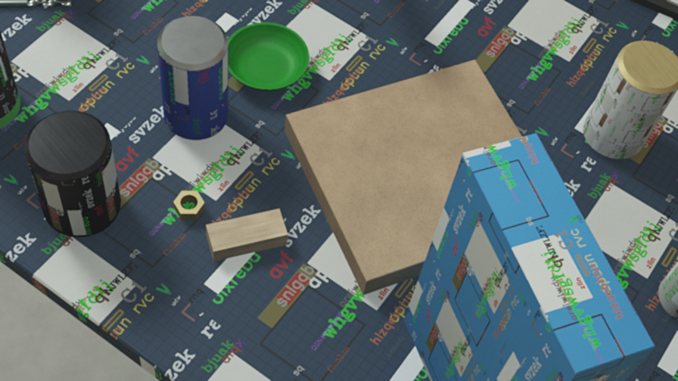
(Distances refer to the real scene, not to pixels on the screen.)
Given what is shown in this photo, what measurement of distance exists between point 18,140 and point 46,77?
8.3 cm

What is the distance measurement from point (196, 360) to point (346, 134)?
27.2cm

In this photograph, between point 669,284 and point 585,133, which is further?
point 585,133

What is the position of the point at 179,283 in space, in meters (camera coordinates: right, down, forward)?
(-0.149, 0.087, 0.953)

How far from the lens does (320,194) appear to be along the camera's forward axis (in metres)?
1.00

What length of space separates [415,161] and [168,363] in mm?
311

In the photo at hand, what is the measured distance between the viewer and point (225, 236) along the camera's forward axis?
961mm

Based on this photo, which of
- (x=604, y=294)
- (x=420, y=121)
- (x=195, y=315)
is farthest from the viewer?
(x=420, y=121)

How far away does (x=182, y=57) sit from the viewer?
940 mm

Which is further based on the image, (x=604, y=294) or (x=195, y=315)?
(x=195, y=315)

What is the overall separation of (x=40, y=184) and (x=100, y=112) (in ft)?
0.55

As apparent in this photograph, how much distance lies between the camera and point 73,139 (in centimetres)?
89.6

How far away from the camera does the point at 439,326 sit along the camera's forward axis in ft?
2.82

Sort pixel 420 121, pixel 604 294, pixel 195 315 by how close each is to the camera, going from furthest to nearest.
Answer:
pixel 420 121
pixel 195 315
pixel 604 294

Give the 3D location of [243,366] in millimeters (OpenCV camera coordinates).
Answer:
(-86, 158, 916)

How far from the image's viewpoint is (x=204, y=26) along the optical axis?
96.1 cm

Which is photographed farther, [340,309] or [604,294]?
[340,309]

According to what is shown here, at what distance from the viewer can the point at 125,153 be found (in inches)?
40.28

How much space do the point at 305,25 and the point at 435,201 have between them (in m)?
0.27

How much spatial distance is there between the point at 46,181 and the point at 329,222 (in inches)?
10.73

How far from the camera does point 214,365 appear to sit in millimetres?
914

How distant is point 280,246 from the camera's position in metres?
0.98

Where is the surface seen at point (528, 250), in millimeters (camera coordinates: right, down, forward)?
(126, 40, 677)
